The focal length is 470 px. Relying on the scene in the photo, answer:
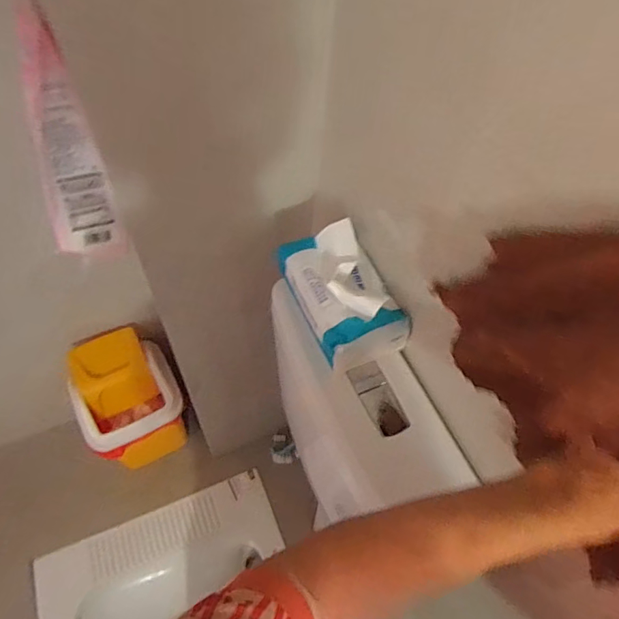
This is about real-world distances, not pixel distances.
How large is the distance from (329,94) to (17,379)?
1.182 meters

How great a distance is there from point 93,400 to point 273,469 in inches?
20.11

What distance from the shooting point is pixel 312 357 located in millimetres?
530

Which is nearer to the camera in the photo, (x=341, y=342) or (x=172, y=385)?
(x=341, y=342)

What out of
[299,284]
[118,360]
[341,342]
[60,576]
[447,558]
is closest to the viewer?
[447,558]

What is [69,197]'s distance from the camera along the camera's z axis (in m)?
0.557

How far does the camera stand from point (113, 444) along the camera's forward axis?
105.0cm

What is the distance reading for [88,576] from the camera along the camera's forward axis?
1168 millimetres

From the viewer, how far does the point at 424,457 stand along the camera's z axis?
1.565ft

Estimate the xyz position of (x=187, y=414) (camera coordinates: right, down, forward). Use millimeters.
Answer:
(-337, 288, 1299)

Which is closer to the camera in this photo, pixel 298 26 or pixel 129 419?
pixel 298 26

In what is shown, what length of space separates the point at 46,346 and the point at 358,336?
111.3 centimetres

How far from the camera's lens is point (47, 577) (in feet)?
3.749

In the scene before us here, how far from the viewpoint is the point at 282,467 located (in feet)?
4.215

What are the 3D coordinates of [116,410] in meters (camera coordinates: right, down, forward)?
(-0.442, 0.230, 1.080)

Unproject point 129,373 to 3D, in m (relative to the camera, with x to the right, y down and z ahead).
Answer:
(-0.407, 0.144, 1.065)

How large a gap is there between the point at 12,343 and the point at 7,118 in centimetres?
63.8

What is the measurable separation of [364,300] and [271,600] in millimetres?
294

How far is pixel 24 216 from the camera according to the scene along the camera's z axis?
1014 mm

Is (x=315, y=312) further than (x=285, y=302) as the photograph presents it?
No

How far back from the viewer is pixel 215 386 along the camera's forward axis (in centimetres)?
131.1

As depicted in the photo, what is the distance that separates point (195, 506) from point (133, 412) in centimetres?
34.2

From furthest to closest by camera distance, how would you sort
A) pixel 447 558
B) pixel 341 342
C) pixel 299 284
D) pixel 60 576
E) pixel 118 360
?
pixel 60 576 > pixel 118 360 > pixel 299 284 > pixel 341 342 > pixel 447 558
